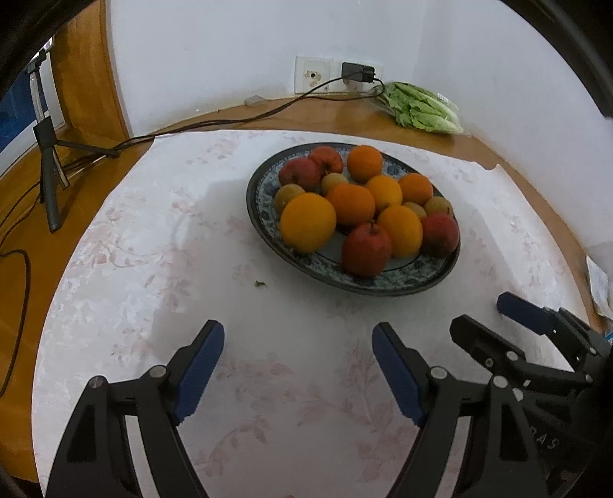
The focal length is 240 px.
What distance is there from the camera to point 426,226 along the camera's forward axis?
14.4 cm

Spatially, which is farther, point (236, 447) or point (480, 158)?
point (480, 158)

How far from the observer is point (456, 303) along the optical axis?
0.142m

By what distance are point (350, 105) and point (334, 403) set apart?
1.607ft

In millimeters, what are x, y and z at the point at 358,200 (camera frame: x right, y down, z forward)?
(40, -40, 147)

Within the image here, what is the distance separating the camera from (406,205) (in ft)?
0.532

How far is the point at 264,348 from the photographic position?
0.120 metres

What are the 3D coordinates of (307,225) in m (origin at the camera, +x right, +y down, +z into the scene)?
(0.006, -0.021, 0.132)

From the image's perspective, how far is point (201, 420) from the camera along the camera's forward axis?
0.305ft

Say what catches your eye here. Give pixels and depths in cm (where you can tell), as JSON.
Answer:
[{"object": "blue patterned plate", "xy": [336, 277], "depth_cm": 13.5}, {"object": "green crumb", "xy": [260, 283], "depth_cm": 14.3}, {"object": "phone tripod", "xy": [48, 169]}, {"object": "black cable", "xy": [214, 123]}]

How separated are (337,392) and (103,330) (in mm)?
151

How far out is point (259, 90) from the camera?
0.360 metres

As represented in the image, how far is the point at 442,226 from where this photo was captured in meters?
0.137

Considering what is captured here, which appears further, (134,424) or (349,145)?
(349,145)

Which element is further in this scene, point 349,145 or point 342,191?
point 349,145

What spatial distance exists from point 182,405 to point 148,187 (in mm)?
214

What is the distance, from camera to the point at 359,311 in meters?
0.136

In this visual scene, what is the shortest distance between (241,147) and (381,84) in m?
0.341
